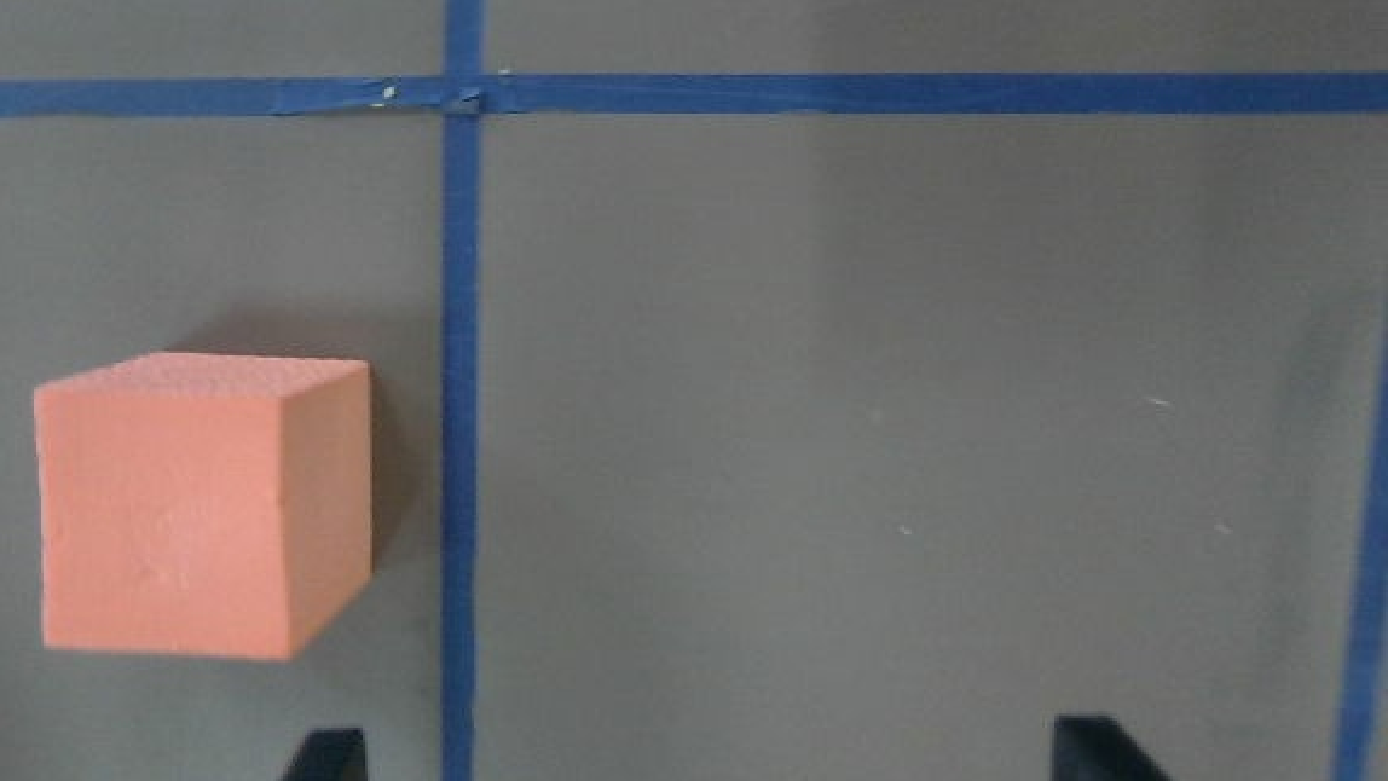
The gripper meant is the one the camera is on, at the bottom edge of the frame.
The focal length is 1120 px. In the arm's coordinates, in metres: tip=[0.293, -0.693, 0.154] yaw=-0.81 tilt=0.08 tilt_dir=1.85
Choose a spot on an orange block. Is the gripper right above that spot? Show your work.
Orange block: pixel (204, 475)
Where the gripper would land: (706, 519)
Gap right in the image: about -0.110 m
Gap up in the image: about 0.026 m
Image right, in the arm's axes = (cos(yaw), sin(yaw)) = (cos(-0.81), sin(-0.81)) = (0.689, -0.724)
Image up, in the arm's axes = (-sin(yaw), cos(yaw)) = (0.724, 0.689)
Move = gap right * image right + gap up * image up = -0.110 * (0.689, -0.724) + 0.026 * (0.724, 0.689) = (-0.057, 0.098) m
Target = tip + move = (0.293, -0.693) + (-0.057, 0.098) = (0.236, -0.595) m
Length of the move = sqrt((-0.057)^2 + 0.098^2) = 0.113 m
Lined up (within 0.02 m)? 0.113 >= 0.02, so no
